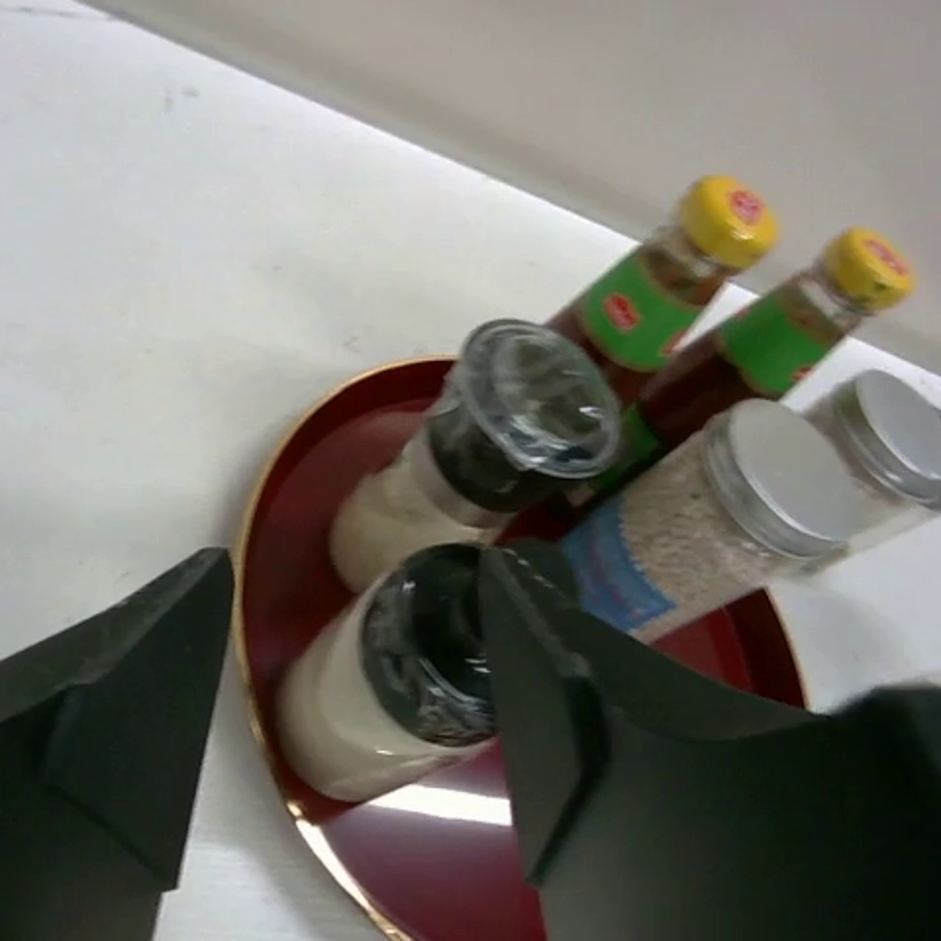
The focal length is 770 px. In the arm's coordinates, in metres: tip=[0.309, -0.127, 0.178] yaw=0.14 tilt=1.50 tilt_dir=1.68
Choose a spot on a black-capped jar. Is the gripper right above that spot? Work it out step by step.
Black-capped jar: at (402, 677)
Going straight down, the gripper lands at: (167, 770)
Gap right in the image ≈ 0.041 m
Gap up in the image ≈ 0.005 m
Image right, in the arm's axes = (cos(yaw), sin(yaw)) = (cos(0.14), sin(0.14)) = (0.990, 0.140)
Image up, in the arm's axes = (-sin(yaw), cos(yaw)) = (-0.140, 0.990)
Move = gap right · image right + gap up · image up = 0.041 · (0.990, 0.140) + 0.005 · (-0.140, 0.990) = (0.040, 0.011) m
Goal = tip + move = (0.309, -0.127) + (0.040, 0.011) = (0.349, -0.116) m
Distance to move = √(0.040² + 0.011²) = 0.041 m
Lined up (within 0.02 m)? 0.041 ≥ 0.02, so no
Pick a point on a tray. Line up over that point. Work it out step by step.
Tray: at (271, 591)
Going straight down, the gripper lands at: (167, 770)
Gap right in the image ≈ 0.031 m
Gap up in the image ≈ 0.076 m
Image right, in the arm's axes = (cos(yaw), sin(yaw)) = (cos(0.14), sin(0.14)) = (0.990, 0.140)
Image up, in the arm's axes = (-sin(yaw), cos(yaw)) = (-0.140, 0.990)
Move = gap right · image right + gap up · image up = 0.031 · (0.990, 0.140) + 0.076 · (-0.140, 0.990) = (0.020, 0.080) m
Goal = tip + move = (0.309, -0.127) + (0.020, 0.080) = (0.329, -0.047) m
Distance to move = √(0.020² + 0.080²) = 0.082 m
Lined up before the move (within 0.02 m)? 0.082 ≥ 0.02, so no
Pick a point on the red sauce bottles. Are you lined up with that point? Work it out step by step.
Red sauce bottles: at (667, 295)
Going straight down, the gripper lands at: (167, 770)
Gap right in the image ≈ 0.116 m
Gap up in the image ≈ 0.133 m
Image right, in the arm's axes = (cos(yaw), sin(yaw)) = (cos(0.14), sin(0.14)) = (0.990, 0.140)
Image up, in the arm's axes = (-sin(yaw), cos(yaw)) = (-0.140, 0.990)
Move = gap right · image right + gap up · image up = 0.116 · (0.990, 0.140) + 0.133 · (-0.140, 0.990) = (0.096, 0.148) m
Goal = tip + move = (0.309, -0.127) + (0.096, 0.148) = (0.405, 0.021) m
Distance to move = √(0.096² + 0.148²) = 0.176 m
Lined up (within 0.02 m)? 0.176 ≥ 0.02, so no
